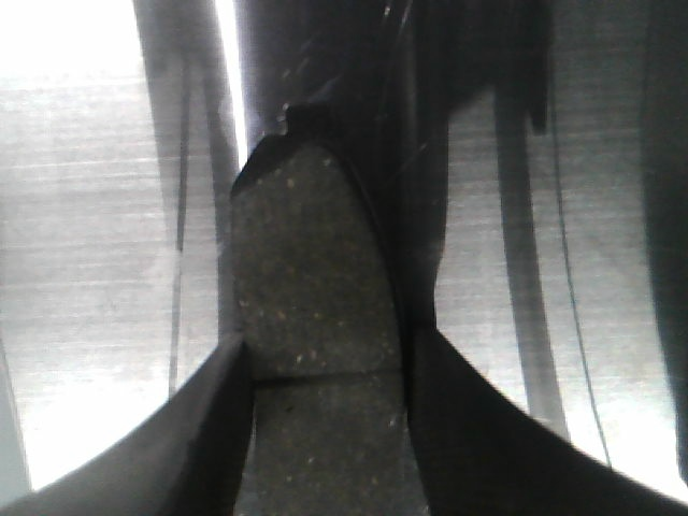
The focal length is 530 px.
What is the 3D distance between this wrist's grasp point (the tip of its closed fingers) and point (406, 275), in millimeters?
28

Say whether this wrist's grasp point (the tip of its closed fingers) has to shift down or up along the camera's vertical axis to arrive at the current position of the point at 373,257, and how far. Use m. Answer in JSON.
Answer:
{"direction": "up", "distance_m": 0.025}

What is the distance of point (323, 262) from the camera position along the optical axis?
10.9 cm

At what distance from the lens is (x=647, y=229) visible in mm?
123

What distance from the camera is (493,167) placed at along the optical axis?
120mm

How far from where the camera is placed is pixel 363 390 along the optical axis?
11.3 cm

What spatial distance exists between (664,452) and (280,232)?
115 mm

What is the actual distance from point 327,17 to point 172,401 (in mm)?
82

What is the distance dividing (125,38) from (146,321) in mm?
67

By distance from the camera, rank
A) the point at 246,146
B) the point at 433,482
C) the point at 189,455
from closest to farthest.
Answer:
the point at 189,455
the point at 433,482
the point at 246,146

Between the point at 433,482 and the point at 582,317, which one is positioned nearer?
the point at 433,482

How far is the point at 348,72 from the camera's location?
0.116 metres

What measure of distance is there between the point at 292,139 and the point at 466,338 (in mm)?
65

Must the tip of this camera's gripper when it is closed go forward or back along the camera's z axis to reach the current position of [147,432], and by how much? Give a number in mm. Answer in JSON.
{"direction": "back", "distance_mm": 43}

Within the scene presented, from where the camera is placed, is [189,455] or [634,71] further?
[634,71]

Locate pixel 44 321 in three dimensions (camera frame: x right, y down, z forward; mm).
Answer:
(-72, 22, 135)

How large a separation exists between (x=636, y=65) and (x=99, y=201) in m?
0.124

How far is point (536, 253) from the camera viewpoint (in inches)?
4.93

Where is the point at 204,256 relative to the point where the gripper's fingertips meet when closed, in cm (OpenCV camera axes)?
(-3.1, -2.4, 0.8)

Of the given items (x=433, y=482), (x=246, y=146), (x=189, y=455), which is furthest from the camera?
(x=246, y=146)

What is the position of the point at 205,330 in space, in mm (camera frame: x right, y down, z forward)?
(-31, 25, 133)

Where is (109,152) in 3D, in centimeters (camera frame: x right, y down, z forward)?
(-5.1, -1.9, 12.4)

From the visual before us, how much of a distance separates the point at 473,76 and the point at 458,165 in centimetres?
1.9

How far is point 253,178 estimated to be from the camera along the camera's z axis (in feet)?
0.360

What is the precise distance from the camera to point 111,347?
13.6 cm

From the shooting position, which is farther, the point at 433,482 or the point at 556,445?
the point at 433,482

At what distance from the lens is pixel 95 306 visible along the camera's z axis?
13.3cm
